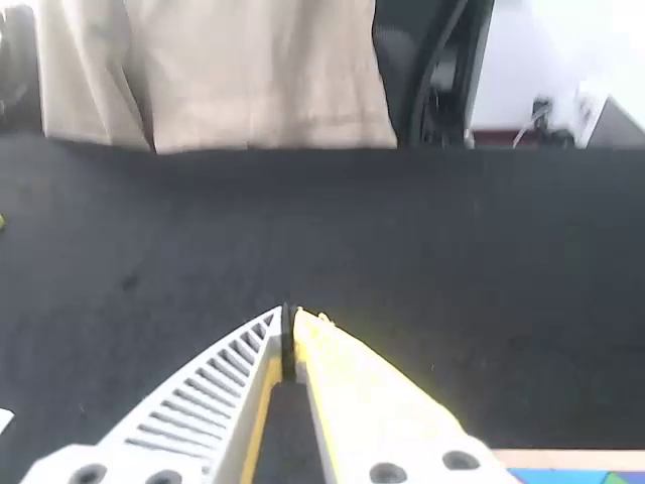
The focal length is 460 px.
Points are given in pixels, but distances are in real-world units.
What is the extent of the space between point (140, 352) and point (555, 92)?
1130 millimetres

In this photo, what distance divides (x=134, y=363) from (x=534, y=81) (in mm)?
1105

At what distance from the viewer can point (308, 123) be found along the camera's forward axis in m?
0.51

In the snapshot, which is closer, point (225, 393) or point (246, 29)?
point (225, 393)

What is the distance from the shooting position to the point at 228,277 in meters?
0.36

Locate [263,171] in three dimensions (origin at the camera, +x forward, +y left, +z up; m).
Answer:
(0.466, 0.049, 0.066)

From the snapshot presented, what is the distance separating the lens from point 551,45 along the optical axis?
1035 millimetres

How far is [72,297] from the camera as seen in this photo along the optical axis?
13.82 inches

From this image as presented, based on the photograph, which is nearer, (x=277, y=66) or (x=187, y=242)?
(x=187, y=242)

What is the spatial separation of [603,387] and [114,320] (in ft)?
1.07

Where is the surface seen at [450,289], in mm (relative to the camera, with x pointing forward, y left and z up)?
(341, -104, -40)

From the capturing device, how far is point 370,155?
1.577 ft

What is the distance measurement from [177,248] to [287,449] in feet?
0.64

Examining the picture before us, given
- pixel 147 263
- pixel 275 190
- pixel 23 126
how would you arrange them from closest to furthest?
pixel 147 263 < pixel 275 190 < pixel 23 126

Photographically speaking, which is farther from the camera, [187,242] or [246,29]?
[246,29]

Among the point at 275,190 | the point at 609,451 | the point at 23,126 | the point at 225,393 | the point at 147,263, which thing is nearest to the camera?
the point at 225,393

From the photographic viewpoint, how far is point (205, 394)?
0.09 meters

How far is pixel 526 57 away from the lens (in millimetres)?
1056

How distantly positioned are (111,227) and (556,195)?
1.312 ft

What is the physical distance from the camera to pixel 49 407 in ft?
0.94

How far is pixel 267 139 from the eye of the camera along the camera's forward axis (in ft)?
1.66

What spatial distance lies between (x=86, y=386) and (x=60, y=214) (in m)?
0.19

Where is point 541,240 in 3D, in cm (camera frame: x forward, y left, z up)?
(37.2, -18.6, -0.3)
